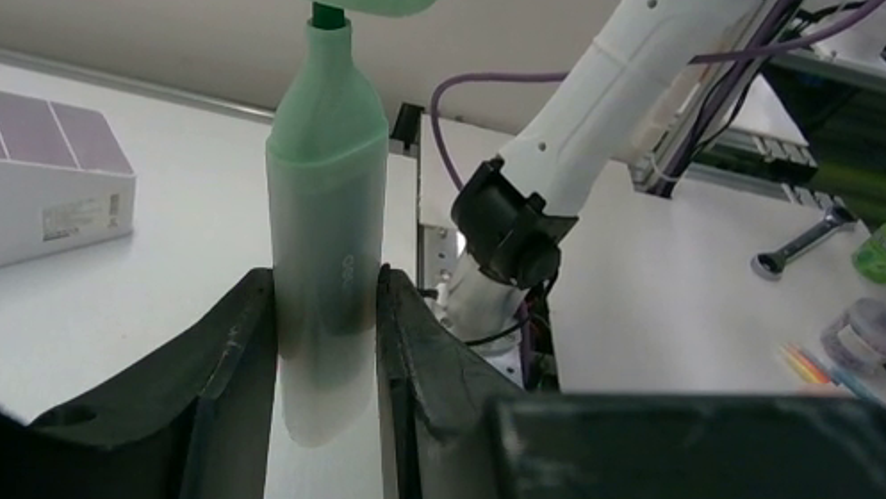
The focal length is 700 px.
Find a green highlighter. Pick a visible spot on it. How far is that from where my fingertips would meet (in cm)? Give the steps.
Where the fingertips would meet: at (323, 283), depth ≈ 14.9 cm
Green highlighter: at (328, 145), depth ≈ 11.2 cm
Ahead = object depth − fingertip depth = 11.2 − 14.9 = -3.7 cm
Right of the fingertips ≈ 0.2 cm
Down from the fingertips ≈ -2.6 cm
Distance = √(ahead² + right² + down²) = √((-3.7)² + 0.2² + (-2.6)²) = 4.5 cm
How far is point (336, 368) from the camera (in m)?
0.143
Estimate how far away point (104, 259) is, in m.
0.594
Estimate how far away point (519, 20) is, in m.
0.775
